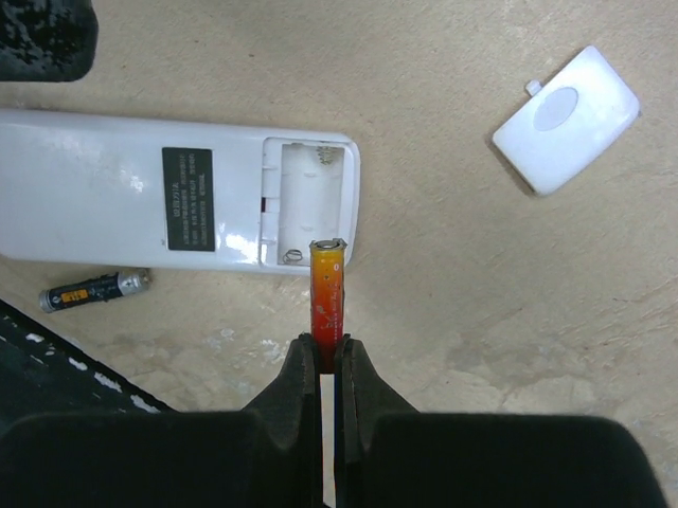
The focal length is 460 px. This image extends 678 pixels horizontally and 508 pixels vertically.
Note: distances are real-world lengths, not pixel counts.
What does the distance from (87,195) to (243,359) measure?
92 millimetres

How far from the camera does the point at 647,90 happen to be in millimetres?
177

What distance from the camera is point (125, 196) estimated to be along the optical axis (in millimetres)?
160

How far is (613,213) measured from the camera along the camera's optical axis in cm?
19.2

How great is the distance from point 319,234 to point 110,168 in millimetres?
77

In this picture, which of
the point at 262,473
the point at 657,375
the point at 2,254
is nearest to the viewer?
the point at 262,473

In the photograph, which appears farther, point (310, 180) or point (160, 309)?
point (160, 309)

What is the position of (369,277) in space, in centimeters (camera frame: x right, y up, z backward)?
(1.3, -1.0, -19.4)

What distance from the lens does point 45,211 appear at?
0.160 metres

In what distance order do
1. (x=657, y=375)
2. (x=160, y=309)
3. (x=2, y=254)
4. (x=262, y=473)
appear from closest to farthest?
(x=262, y=473) < (x=2, y=254) < (x=160, y=309) < (x=657, y=375)

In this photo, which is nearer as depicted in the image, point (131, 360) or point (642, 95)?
point (642, 95)

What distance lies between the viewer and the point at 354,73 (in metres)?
0.169

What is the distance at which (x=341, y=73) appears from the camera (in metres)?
0.169

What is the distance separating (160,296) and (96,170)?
5.9cm

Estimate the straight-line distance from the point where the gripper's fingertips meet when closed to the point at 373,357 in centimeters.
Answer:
6.4

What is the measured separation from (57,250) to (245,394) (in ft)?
0.323

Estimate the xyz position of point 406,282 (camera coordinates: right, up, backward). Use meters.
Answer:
(0.028, -0.012, -0.196)

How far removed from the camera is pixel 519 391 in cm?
21.6

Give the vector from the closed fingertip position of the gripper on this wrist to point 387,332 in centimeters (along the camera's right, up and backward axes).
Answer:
(2.4, -0.7, -5.5)

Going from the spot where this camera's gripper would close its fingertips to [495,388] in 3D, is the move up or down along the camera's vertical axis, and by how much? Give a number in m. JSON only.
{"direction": "down", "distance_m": 0.035}

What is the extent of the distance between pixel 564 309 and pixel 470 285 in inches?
1.78

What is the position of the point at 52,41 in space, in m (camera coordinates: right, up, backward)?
(-0.041, 0.030, -0.065)

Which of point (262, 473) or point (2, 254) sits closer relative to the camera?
point (262, 473)

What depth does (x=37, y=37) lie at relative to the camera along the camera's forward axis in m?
0.064

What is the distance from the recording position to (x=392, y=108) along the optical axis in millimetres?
173

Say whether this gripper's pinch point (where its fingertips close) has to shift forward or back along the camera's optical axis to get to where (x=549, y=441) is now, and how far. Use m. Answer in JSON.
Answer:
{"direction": "back", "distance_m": 0.115}

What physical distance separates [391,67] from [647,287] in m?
0.148
